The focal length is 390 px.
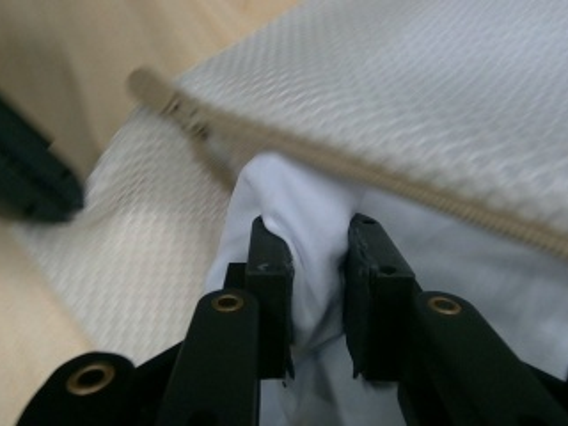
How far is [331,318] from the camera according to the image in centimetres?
8.6

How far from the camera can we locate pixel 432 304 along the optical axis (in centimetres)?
6.7

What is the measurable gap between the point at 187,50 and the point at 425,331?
0.506 ft

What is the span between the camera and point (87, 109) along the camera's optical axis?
149 mm

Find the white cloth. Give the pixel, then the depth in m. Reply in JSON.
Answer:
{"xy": [316, 213], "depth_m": 0.084}

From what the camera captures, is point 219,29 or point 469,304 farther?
point 219,29

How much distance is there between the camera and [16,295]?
0.12 m

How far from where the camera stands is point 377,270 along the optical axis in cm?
7.2

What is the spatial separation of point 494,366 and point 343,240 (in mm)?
39

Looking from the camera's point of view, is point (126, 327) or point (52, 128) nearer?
point (126, 327)

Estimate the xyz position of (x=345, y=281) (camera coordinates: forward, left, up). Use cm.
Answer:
(8.5, -1.3, -1.5)

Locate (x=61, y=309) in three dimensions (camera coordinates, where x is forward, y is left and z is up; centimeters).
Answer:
(12.0, 7.0, -3.1)

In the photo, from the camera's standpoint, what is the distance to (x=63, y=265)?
0.410ft

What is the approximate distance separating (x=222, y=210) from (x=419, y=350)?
0.09 metres

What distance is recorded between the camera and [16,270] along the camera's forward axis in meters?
0.12

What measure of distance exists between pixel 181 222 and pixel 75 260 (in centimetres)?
3.7

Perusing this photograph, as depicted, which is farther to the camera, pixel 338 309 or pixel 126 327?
pixel 126 327

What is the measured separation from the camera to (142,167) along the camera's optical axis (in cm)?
14.1
